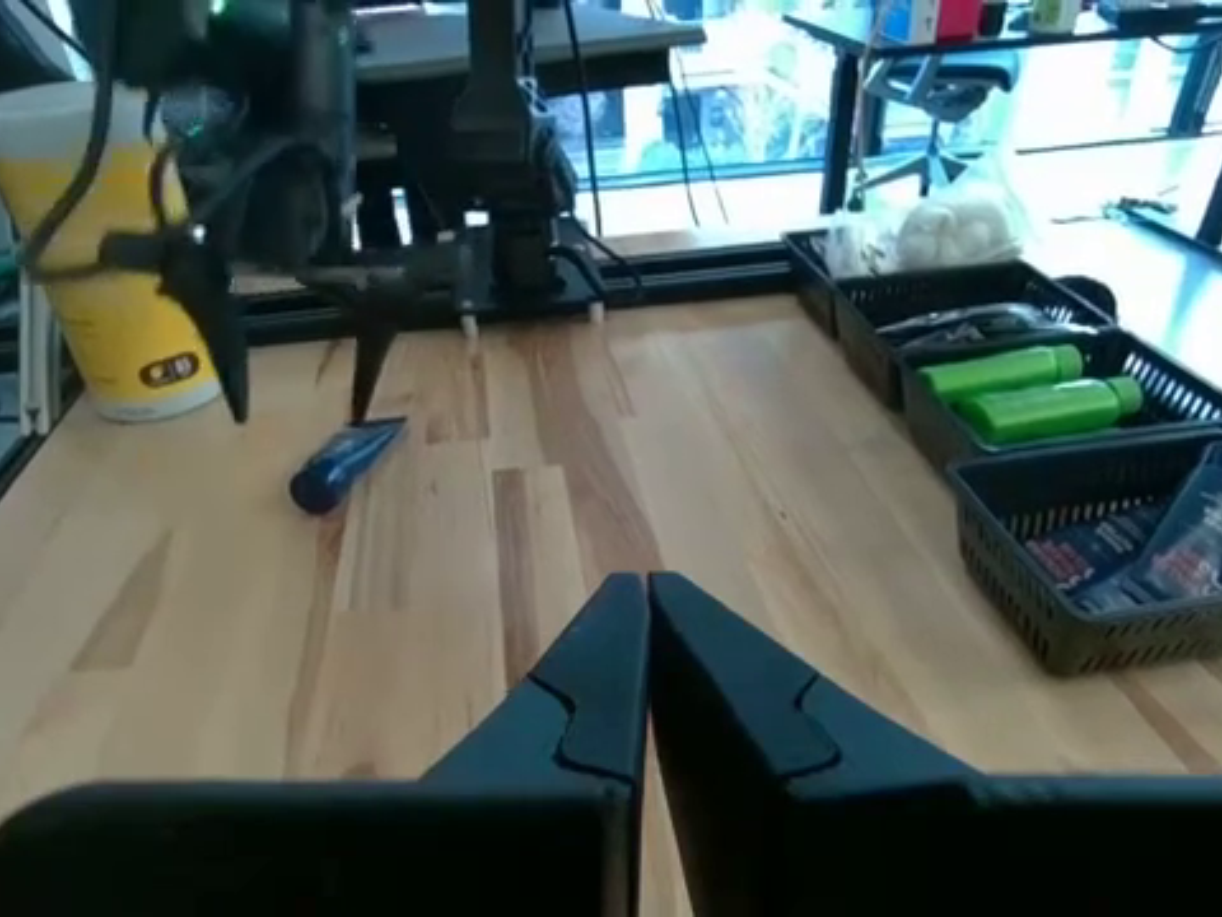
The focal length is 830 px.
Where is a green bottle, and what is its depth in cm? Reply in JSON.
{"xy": [1083, 406], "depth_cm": 46.0}
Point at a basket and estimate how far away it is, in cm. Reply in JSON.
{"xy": [1185, 403], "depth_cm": 46.4}
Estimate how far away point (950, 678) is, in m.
0.369
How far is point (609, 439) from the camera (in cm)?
54.7
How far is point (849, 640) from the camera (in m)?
0.393
